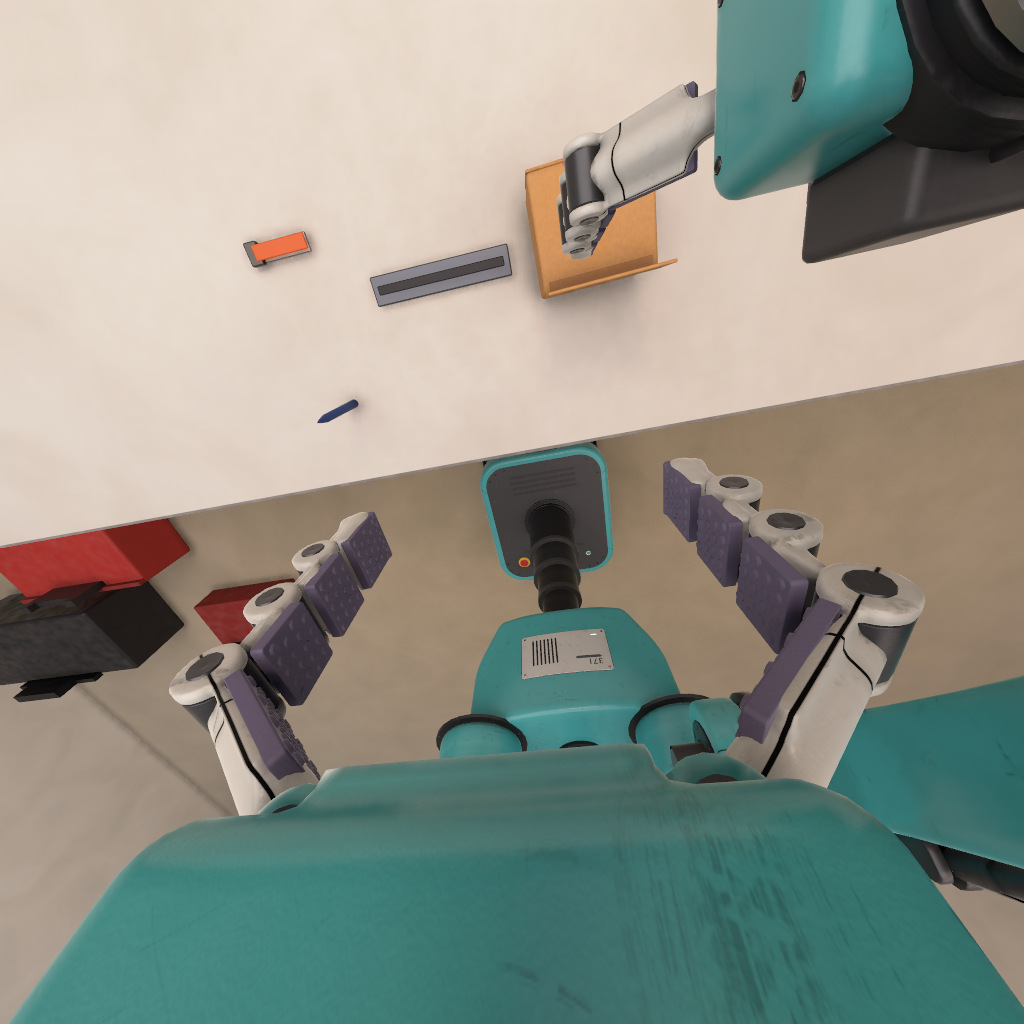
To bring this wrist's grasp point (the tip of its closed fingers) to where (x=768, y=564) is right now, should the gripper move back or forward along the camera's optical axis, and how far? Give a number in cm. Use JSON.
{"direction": "back", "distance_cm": 6.9}

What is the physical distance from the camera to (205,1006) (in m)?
0.029

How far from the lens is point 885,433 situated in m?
1.453

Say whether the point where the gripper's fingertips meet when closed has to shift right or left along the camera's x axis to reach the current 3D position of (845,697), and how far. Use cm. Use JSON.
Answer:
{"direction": "right", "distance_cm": 5.2}

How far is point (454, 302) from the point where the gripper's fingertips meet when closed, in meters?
0.615

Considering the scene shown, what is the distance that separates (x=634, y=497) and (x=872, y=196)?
159.7 cm

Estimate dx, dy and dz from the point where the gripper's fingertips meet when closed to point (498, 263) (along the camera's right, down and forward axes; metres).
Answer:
(-0.024, -0.408, 0.447)

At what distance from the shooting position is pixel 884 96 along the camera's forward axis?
6.9 cm

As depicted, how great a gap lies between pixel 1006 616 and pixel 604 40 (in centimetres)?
305.2

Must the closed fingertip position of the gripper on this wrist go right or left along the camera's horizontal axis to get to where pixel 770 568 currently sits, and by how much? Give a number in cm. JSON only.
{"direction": "right", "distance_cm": 5.5}

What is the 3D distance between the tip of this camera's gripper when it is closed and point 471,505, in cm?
152.2

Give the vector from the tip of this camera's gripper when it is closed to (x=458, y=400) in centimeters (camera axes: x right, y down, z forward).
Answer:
(-10.7, -21.9, 56.3)

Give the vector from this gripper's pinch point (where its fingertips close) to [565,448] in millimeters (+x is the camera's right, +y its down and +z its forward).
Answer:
(188, -225, 1138)

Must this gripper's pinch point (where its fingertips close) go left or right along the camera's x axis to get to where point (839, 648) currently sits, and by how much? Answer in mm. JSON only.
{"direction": "right", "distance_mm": 53}

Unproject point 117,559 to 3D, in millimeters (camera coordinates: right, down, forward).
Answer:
(-1671, 201, 1536)

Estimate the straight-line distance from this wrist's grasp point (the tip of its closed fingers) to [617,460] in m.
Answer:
1.474

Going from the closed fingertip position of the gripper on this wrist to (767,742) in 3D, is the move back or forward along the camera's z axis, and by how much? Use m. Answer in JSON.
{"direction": "back", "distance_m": 0.095}

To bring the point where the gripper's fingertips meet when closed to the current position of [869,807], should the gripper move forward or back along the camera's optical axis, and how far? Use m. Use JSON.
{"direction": "forward", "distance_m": 0.037}

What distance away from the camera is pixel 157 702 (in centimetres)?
243.9
